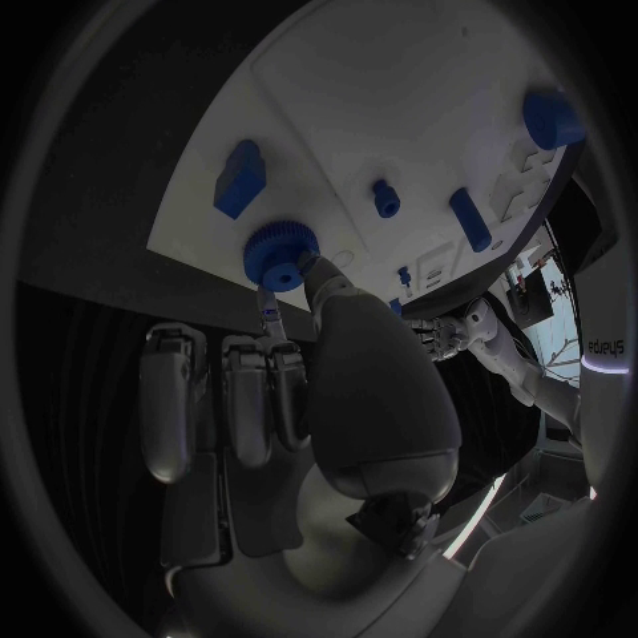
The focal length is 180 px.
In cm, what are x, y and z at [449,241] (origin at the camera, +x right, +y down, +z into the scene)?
(16.8, -7.6, 17.6)

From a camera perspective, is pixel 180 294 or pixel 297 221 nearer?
pixel 297 221

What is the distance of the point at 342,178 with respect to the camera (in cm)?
8.1

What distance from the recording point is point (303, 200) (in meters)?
0.103

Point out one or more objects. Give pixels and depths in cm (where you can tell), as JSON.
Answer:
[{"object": "board", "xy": [346, 95]}, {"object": "blue block", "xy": [239, 177], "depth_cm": 5.7}, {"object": "wheel", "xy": [281, 251], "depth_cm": 11.8}]

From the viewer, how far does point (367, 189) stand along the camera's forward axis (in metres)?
0.089

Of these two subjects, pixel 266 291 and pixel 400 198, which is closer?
pixel 400 198

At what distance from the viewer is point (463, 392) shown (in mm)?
859

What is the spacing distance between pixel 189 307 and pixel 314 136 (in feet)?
0.621

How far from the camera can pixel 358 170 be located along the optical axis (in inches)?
3.10

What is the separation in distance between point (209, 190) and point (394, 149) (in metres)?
0.100

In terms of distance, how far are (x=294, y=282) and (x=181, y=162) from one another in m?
0.104

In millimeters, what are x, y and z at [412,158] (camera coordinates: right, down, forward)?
(54, -70, 74)

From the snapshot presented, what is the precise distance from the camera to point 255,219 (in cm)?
10.7

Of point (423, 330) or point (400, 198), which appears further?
point (423, 330)

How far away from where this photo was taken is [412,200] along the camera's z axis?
0.099 m

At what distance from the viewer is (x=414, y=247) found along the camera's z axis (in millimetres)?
177
